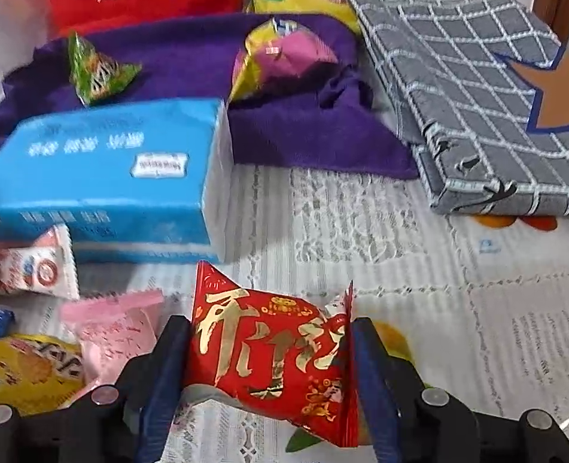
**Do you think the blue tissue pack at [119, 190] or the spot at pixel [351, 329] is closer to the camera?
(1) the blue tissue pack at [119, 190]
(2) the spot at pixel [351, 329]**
(2) the spot at pixel [351, 329]

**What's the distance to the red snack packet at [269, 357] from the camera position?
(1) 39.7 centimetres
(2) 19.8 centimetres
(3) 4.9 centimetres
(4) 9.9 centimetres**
(4) 9.9 centimetres

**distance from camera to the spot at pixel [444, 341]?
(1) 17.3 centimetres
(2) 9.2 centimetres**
(1) 17.3 centimetres

